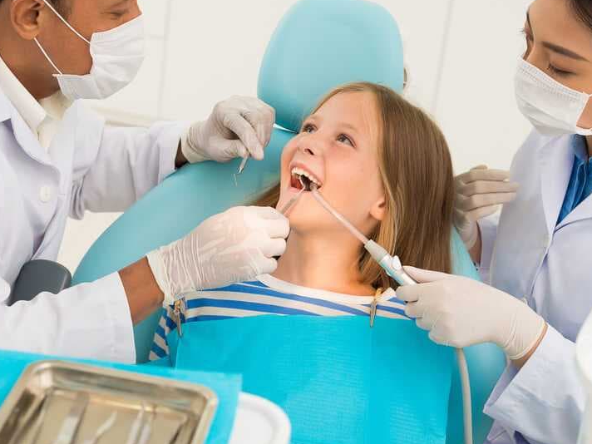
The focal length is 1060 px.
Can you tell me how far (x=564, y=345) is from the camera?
158 cm

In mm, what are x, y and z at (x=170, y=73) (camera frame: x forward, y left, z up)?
(3656, 435, 516)

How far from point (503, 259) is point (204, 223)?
59cm

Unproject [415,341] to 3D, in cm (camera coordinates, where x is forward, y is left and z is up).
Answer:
(167, -19, -19)

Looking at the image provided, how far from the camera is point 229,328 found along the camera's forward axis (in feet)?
5.70

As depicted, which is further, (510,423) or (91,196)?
(91,196)

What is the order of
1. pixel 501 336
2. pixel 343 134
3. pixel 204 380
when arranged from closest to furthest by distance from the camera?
pixel 204 380 → pixel 501 336 → pixel 343 134

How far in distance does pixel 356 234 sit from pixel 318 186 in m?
0.16

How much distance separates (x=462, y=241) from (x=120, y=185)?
0.68 meters

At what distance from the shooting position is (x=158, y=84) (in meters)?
3.68

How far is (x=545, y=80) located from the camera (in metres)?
1.77

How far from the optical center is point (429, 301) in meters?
1.54

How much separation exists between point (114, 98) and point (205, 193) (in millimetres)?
1923

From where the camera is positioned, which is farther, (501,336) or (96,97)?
(96,97)

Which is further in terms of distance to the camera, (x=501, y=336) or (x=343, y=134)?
(x=343, y=134)

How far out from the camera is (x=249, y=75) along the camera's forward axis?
3.61m

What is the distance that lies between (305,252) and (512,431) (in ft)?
1.52

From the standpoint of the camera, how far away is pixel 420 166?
1870 mm

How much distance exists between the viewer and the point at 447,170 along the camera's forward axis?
1914 mm

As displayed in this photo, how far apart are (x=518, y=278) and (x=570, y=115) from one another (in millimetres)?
302

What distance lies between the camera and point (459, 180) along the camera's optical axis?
194 cm

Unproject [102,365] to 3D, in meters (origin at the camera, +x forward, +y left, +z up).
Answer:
(1.05, 0.19, -0.14)

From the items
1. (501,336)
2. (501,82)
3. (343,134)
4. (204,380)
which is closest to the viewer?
(204,380)
